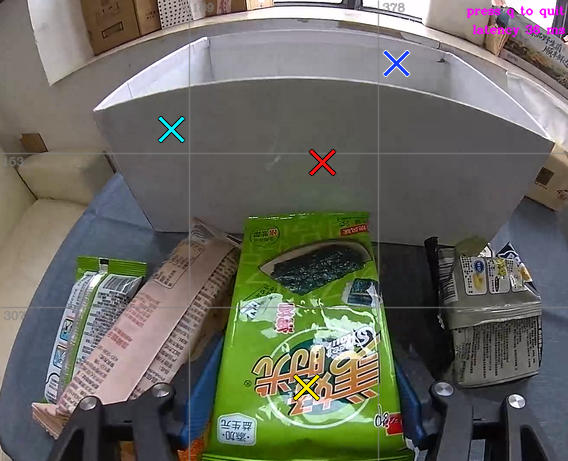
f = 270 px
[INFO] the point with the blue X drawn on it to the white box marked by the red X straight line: 216mm.
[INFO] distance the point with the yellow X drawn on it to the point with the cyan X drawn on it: 142mm.
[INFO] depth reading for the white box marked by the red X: 144mm.
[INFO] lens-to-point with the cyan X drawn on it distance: 134mm.
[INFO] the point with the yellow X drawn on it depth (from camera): 78mm.
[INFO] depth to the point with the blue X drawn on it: 245mm.
